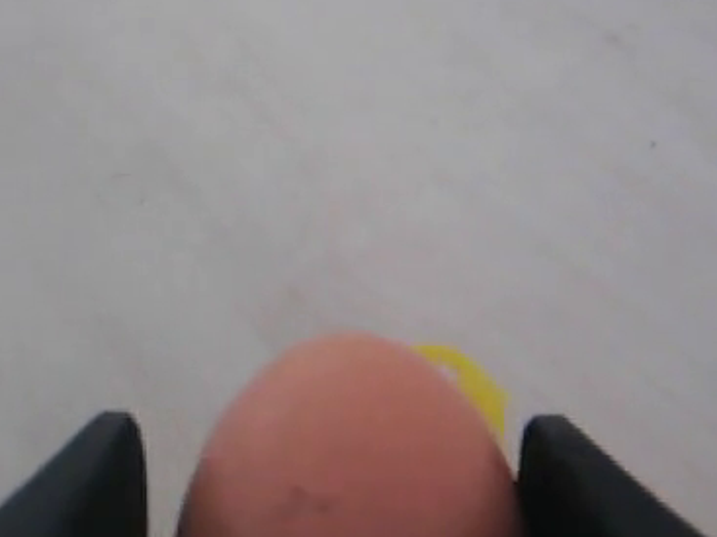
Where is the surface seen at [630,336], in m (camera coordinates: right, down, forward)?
(0.051, 0.013, 0.183)

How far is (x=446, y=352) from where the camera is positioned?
0.185 m

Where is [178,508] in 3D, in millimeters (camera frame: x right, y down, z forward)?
(-32, 43, 174)

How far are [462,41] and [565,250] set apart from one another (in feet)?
0.219

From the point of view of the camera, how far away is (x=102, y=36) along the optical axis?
0.825ft

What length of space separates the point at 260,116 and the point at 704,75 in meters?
0.102

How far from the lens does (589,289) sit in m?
0.190

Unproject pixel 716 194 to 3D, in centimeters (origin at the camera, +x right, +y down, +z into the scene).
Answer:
(7.3, -1.5, 19.9)

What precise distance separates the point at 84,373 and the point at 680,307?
0.382ft

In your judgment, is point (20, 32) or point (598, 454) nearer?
point (598, 454)

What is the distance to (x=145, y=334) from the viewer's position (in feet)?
0.642

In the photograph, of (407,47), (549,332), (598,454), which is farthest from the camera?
(407,47)

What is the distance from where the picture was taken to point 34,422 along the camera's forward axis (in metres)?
0.187

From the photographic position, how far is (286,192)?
0.213m

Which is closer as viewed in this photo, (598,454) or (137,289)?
(598,454)

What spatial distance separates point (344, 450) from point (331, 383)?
0.036 ft

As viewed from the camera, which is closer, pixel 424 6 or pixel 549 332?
pixel 549 332

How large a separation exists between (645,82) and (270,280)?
9.7 cm

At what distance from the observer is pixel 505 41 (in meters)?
0.232

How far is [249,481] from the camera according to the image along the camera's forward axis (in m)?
0.106

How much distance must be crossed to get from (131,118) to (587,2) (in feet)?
0.378

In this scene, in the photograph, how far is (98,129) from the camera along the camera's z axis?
0.231 metres

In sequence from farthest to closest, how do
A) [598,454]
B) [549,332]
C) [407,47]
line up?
[407,47] > [549,332] > [598,454]
